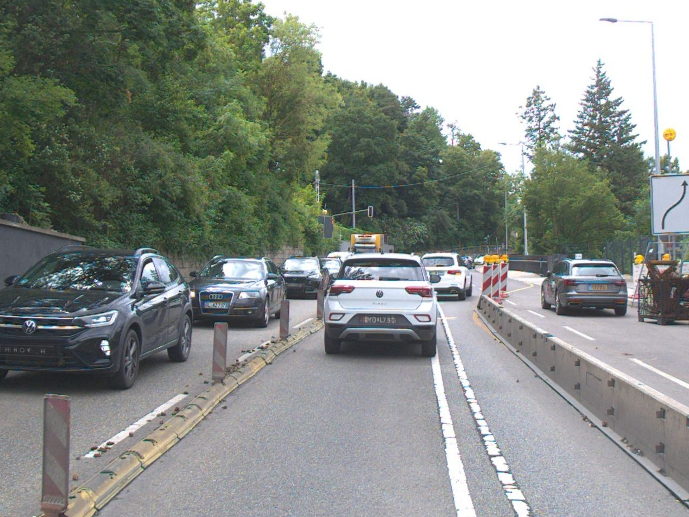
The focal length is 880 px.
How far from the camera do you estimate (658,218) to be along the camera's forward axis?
2460 centimetres

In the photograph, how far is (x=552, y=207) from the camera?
201 feet

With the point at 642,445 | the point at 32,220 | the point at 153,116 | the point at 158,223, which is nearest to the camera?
the point at 642,445

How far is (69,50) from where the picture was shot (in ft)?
80.1

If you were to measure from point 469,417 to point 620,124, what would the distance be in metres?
74.7

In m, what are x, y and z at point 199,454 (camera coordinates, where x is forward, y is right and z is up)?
(6.80, -1.12, -1.44)

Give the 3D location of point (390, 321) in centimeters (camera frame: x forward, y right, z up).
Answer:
(1283, 68, -87)

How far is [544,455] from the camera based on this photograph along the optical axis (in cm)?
698

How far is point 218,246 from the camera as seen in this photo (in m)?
31.5

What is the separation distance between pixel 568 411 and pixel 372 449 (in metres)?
2.71

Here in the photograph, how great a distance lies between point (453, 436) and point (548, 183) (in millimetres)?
54432

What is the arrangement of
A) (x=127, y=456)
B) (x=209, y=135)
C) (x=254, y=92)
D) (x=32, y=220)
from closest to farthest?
(x=127, y=456) < (x=32, y=220) < (x=209, y=135) < (x=254, y=92)

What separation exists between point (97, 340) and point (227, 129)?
23.4 meters

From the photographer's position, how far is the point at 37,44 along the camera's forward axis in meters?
20.8

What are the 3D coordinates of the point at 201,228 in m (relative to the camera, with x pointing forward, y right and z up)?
(29.14, -4.76, 0.93)

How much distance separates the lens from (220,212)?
31.0 meters

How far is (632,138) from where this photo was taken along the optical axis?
78.8 meters

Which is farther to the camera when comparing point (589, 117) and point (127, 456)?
point (589, 117)

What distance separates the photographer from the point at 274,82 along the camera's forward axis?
46.8m

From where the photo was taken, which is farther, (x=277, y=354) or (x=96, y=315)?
(x=277, y=354)

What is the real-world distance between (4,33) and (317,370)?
9.59m

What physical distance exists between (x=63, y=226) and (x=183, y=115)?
34.5 feet
